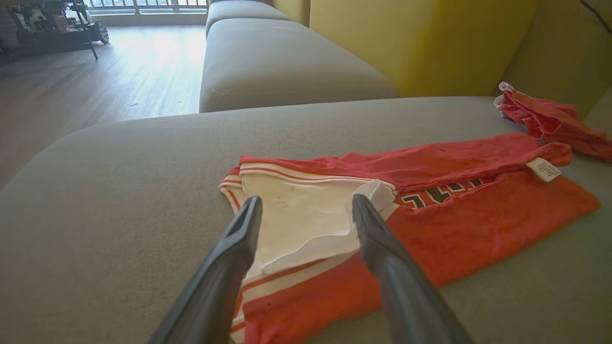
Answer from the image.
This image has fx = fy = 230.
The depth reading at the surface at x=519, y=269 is 212 millimetres.
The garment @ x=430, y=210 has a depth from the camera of 221 millimetres.
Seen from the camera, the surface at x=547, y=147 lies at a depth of 296 millimetres.
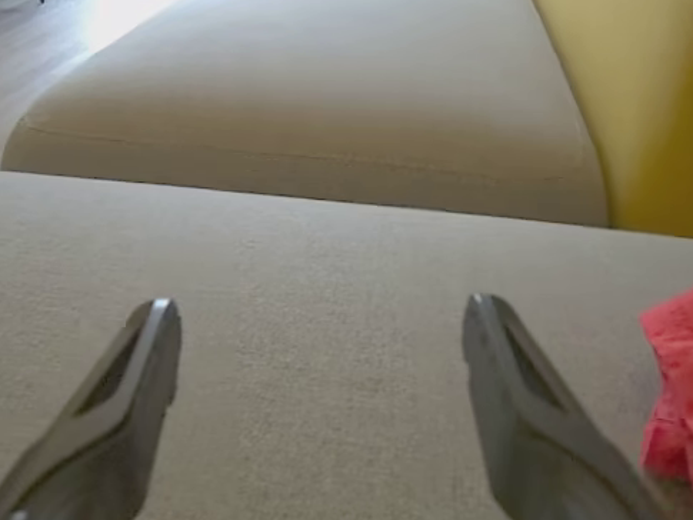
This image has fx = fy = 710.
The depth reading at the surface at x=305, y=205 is 430 millimetres.
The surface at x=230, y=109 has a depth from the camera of 632 millimetres.
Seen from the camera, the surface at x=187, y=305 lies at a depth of 323 millimetres.
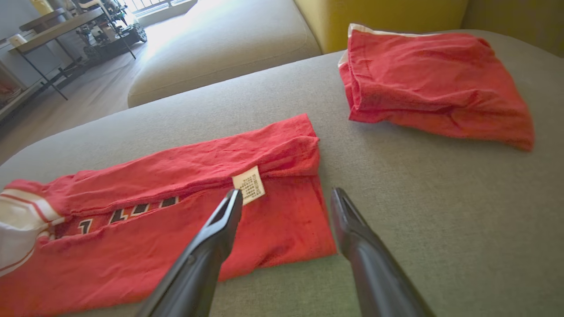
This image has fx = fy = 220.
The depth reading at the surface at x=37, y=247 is 198 millimetres.
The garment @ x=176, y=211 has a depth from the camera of 202 millimetres.
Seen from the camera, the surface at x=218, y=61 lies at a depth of 556 millimetres.
